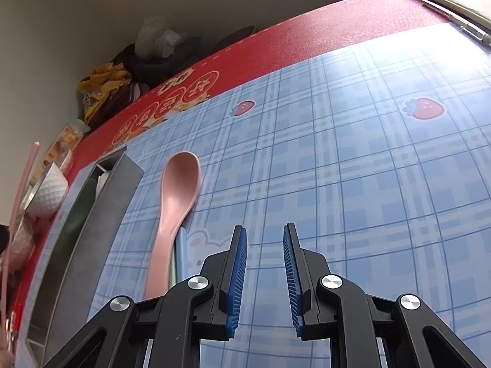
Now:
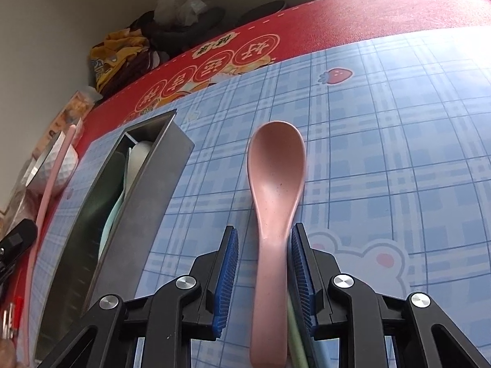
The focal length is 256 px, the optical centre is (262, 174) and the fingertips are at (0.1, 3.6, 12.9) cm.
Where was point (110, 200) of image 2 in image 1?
[86, 217]
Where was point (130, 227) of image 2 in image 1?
[92, 233]
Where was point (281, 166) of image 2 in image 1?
[183, 183]
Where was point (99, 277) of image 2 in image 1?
[69, 273]
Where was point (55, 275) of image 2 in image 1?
[43, 277]
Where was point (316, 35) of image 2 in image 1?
[244, 70]
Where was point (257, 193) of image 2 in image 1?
[162, 204]
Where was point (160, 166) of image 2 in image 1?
[115, 189]
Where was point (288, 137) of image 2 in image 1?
[189, 163]
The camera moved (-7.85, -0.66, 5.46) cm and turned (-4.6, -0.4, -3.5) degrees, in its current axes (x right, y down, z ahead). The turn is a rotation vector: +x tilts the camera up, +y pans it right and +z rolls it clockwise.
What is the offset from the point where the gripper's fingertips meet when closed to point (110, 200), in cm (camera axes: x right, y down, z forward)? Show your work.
Match in image 1: (86, 217)
Lens distortion: too large to triangulate
Estimated depth ~ 23.2 cm
Right of the camera ~ -15.9 cm
Down from the camera ~ 2.7 cm
Offset = (right, down, depth) - fingertips = (-15.9, 2.7, 23.2) - (0.1, 3.6, 12.9) = (-16.0, -0.9, 10.3) cm
Between the fingers? no
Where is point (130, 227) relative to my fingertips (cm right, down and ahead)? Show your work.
Match in image 1: (92, 233)
Lens distortion: too large to triangulate
Estimated depth ~ 16.6 cm
Right of the camera ~ -9.6 cm
Down from the camera ~ 3.9 cm
Offset = (right, down, depth) - fingertips = (-9.6, 3.9, 16.6) - (0.1, 3.6, 12.9) = (-9.7, 0.3, 3.7) cm
Between the fingers? no
